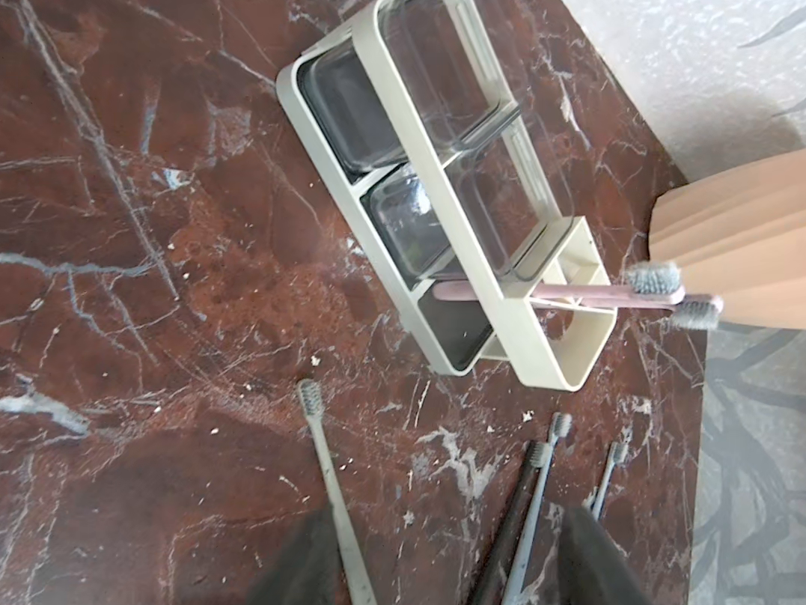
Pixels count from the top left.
30cm of clearance, enough for the cream-white frame toothbrush holder?
Answer:
Yep.
I want to know how far the cream-white frame toothbrush holder is from the camera. In cm, please. No need to be exact.
Answer:
It's roughly 29cm from the lens.
Range to the grey toothbrush @ (561, 423)? In cm, please. No need to be exact.
Answer:
46cm.
In the real world, how long is the cream-white frame toothbrush holder? In cm, please. No need to be exact.
Answer:
About 22cm.
